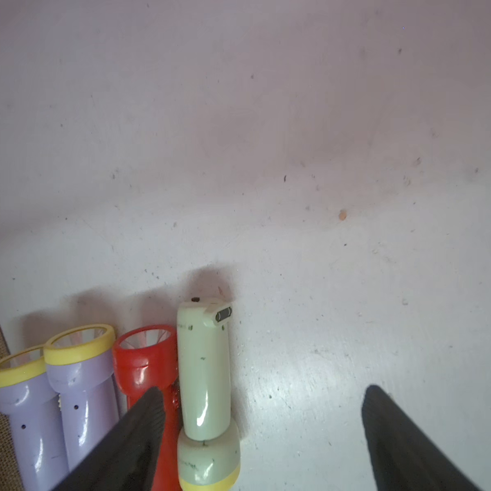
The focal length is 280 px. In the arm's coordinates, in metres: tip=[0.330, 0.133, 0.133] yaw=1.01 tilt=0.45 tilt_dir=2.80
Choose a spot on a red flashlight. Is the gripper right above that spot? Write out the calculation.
Red flashlight: pixel (145, 361)
Spot straight below the gripper: (281, 310)
Error right in the picture ~ -0.089 m
Error up in the picture ~ -0.025 m
Picture right, in the arm's axes = (cos(yaw), sin(yaw)) = (cos(1.01), sin(1.01)) = (0.532, 0.847)
Picture up, in the arm's axes = (-sin(yaw), cos(yaw)) = (-0.847, 0.532)
Move = error right * picture right + error up * picture up = -0.089 * (0.532, 0.847) + (-0.025) * (-0.847, 0.532) = (-0.026, -0.089) m
Target = tip + move = (0.330, 0.133) + (-0.026, -0.089) = (0.304, 0.044) m
Length of the move = sqrt((-0.026)**2 + (-0.089)**2) = 0.093 m
Lined up (within 0.02 m)? 0.093 >= 0.02, so no
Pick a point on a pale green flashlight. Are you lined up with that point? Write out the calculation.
Pale green flashlight: pixel (203, 374)
Spot straight below the gripper: (281, 310)
Error right in the picture ~ -0.051 m
Error up in the picture ~ -0.034 m
Picture right, in the arm's axes = (cos(yaw), sin(yaw)) = (cos(1.01), sin(1.01)) = (0.532, 0.847)
Picture up, in the arm's axes = (-sin(yaw), cos(yaw)) = (-0.847, 0.532)
Move = error right * picture right + error up * picture up = -0.051 * (0.532, 0.847) + (-0.034) * (-0.847, 0.532) = (0.002, -0.061) m
Target = tip + move = (0.330, 0.133) + (0.002, -0.061) = (0.332, 0.072) m
Length of the move = sqrt(0.002**2 + (-0.061)**2) = 0.061 m
Lined up (within 0.02 m)? 0.061 >= 0.02, so no
